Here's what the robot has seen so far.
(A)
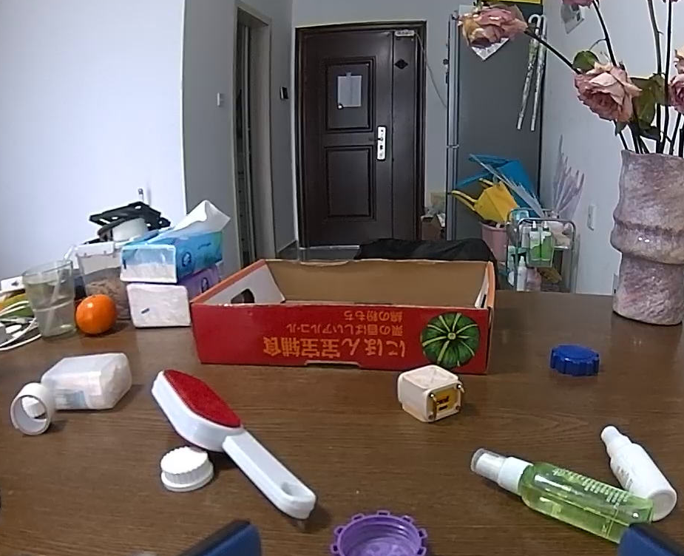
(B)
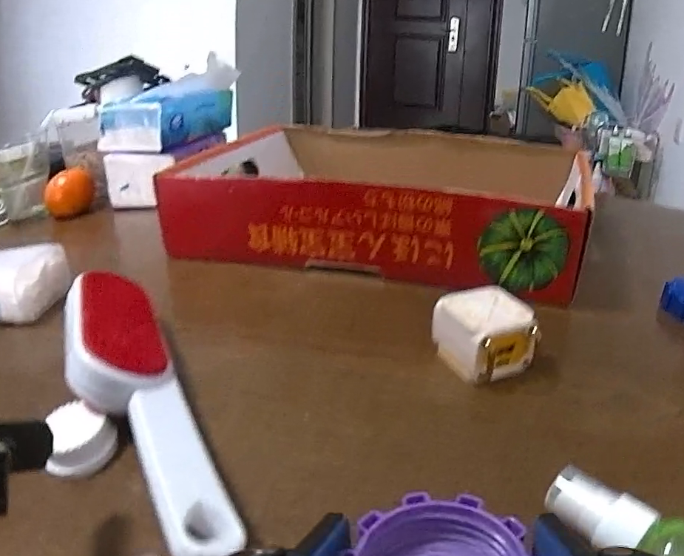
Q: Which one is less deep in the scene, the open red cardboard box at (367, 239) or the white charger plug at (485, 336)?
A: The white charger plug is the nearer one.
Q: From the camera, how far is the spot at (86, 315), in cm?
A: Approximately 27.2cm.
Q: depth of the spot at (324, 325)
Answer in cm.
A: The depth is 34.0cm.
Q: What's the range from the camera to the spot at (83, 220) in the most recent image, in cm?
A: Estimated at 60.0cm.
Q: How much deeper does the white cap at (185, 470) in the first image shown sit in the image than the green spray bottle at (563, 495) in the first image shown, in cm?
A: It's 7.5cm farther away.
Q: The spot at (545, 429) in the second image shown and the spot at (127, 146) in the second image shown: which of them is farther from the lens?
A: The spot at (127, 146) in the second image shown, it's more distant.
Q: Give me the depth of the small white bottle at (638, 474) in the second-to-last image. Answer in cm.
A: Its depth is about 31.3cm.
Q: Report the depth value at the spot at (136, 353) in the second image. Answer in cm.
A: It's roughly 26.2cm from the lens.
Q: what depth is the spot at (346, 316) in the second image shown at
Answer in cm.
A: Somewhere near 35.0cm.
